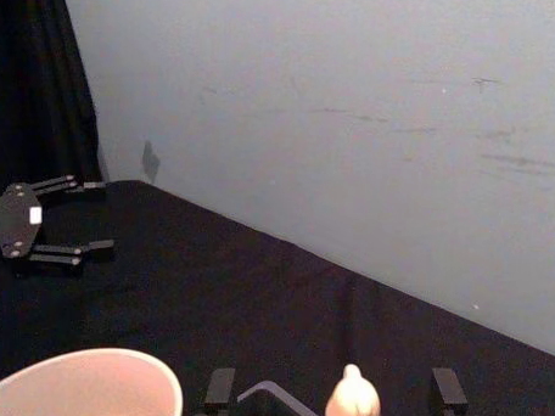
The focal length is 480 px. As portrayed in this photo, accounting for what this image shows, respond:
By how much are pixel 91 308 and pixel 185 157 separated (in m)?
0.323

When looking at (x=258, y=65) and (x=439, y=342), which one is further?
(x=258, y=65)

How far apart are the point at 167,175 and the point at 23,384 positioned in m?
0.562

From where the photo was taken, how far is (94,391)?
32.5cm

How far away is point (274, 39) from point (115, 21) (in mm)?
392

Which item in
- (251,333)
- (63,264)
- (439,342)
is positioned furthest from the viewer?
(251,333)

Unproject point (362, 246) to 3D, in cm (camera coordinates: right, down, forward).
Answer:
(9.6, 4.3, 53.5)

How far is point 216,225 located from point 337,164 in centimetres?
23.7

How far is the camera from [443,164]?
1.399 feet

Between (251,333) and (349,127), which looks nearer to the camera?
(251,333)

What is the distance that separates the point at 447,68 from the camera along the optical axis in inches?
15.66

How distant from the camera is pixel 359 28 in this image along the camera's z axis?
454 millimetres

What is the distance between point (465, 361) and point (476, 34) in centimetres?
26.7

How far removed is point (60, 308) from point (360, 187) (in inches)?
13.65

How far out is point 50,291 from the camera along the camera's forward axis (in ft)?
1.844

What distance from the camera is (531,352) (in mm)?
387

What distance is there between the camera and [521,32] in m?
0.344

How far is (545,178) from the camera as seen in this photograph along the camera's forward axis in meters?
0.359

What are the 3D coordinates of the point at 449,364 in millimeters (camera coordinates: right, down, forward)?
(146, 132, 389)

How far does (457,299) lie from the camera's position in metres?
0.456

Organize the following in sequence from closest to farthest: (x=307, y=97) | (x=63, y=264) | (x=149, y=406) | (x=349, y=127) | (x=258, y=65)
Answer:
(x=149, y=406), (x=63, y=264), (x=349, y=127), (x=307, y=97), (x=258, y=65)

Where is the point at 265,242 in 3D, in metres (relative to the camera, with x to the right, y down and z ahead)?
(-0.014, 0.045, 0.624)

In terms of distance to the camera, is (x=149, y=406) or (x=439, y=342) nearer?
(x=149, y=406)
